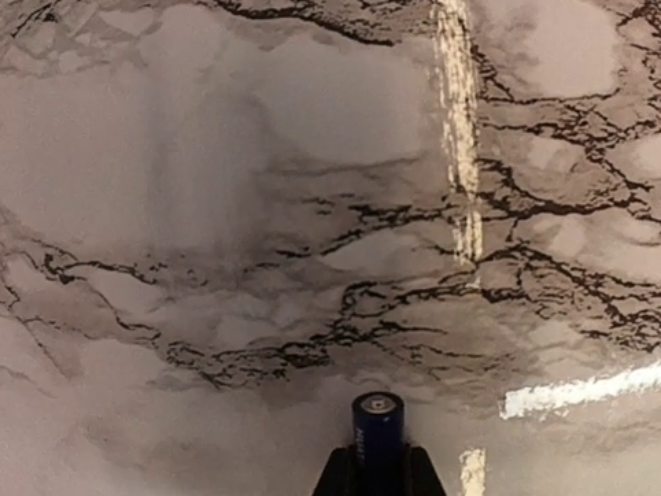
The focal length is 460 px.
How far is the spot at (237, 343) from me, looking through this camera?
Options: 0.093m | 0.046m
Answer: 0.093m
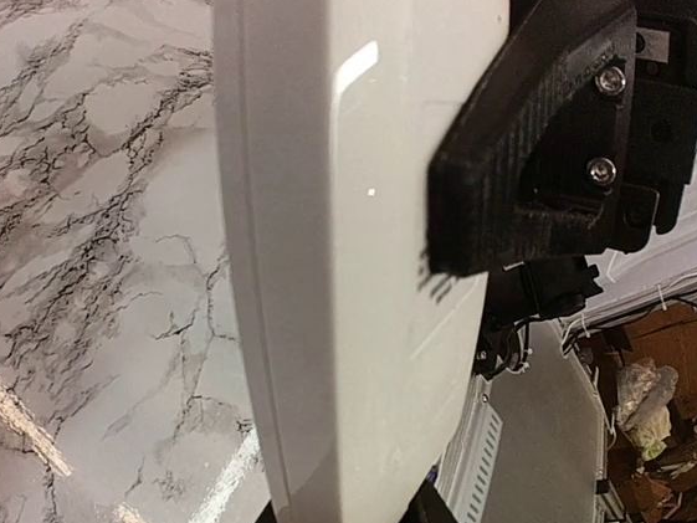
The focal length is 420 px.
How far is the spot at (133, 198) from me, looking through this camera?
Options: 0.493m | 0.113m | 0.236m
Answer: 0.236m
